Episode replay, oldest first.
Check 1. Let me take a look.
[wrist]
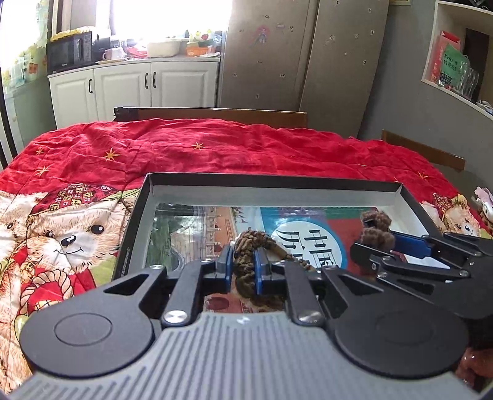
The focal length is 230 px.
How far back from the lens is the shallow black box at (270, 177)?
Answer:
0.234 meters
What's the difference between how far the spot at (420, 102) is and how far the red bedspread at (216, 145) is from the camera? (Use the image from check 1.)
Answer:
0.526 meters
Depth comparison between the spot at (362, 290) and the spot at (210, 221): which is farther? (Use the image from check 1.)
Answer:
the spot at (210, 221)
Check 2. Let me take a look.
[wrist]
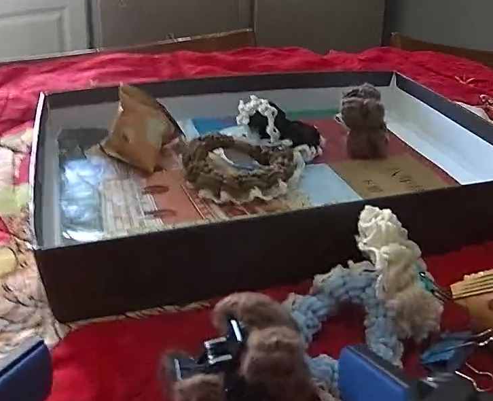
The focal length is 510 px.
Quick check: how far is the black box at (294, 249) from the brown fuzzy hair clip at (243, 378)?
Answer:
0.092 meters
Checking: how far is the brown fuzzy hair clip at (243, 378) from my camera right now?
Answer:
0.147 meters
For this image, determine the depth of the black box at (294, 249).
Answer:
0.231 meters
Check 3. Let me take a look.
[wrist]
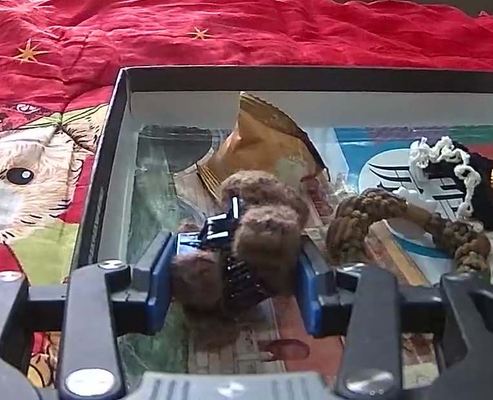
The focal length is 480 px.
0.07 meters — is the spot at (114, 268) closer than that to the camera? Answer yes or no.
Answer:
no
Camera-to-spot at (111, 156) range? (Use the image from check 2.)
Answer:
0.340 meters
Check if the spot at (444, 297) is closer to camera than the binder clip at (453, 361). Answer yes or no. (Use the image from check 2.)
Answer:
no
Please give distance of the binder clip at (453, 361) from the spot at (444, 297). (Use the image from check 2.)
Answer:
0.045 meters
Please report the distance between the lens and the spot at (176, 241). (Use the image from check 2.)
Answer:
0.207 meters
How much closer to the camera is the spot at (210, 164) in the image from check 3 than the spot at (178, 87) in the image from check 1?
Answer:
1.152 meters
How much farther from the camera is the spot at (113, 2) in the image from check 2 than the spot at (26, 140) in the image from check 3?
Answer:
1.033 meters
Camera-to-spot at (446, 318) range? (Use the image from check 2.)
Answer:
0.219 meters
